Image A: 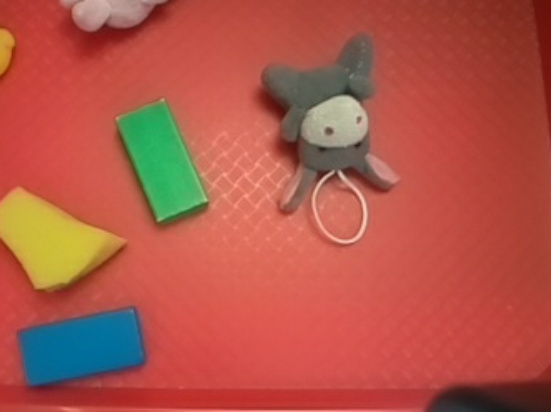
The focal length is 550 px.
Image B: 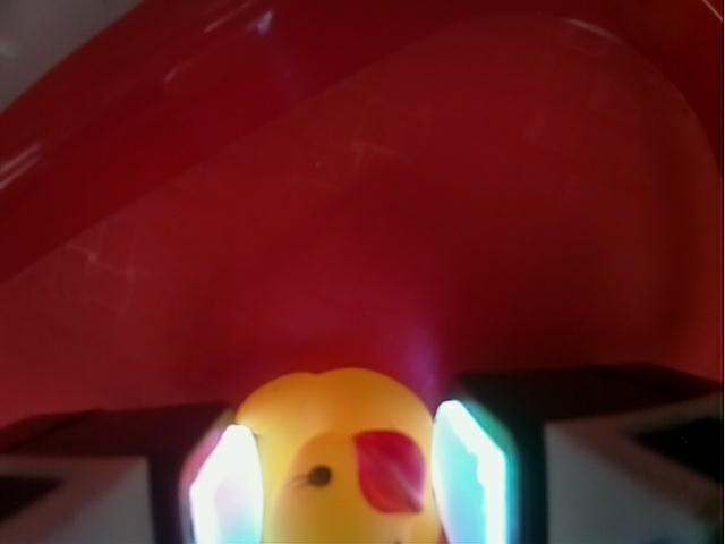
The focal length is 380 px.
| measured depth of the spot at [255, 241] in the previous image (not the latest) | 29 cm. |
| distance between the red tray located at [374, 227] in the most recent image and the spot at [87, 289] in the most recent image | 6 cm. |
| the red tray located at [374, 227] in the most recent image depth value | 7 cm. |
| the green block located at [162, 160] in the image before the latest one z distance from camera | 28 cm. |
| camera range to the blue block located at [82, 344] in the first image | 26 cm. |
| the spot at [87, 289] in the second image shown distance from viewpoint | 7 cm. |
